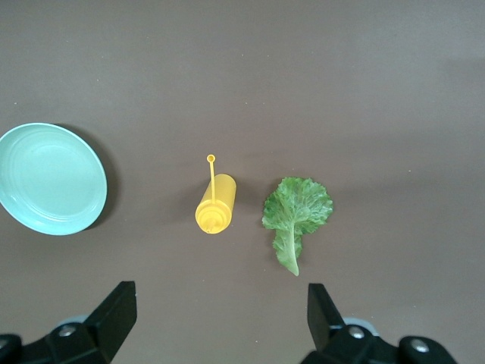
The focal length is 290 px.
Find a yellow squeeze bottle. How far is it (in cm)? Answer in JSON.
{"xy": [214, 208], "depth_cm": 37.1}
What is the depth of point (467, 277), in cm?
55.6
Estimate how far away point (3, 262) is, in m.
0.571
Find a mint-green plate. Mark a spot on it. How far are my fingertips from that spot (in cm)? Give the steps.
Where the fingertips would meet: pixel (225, 290), depth ≈ 16.4 cm
Mint-green plate: pixel (53, 177), depth ≈ 51.5 cm
Ahead = object depth - fingertip depth = 51.5 - 16.4 = 35.1 cm
Right of the fingertips ≈ -32.7 cm
Down from the fingertips ≈ -7.0 cm
Straight-line distance = √(ahead² + right² + down²) = √(35.1² + (-32.7)² + (-7.0)²) = 48.5 cm
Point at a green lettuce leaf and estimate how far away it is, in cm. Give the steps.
Location: (298, 208)
Opposite edges: (275, 249), (312, 180)
Apparent size = √((312 - 275)² + (249 - 180)²) = 78 px
Actual size ≈ 13.9 cm
Distance = focal length · actual size / apparent size = 290 · 13.9 / 78 = 51.7 cm
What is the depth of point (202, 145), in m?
0.498
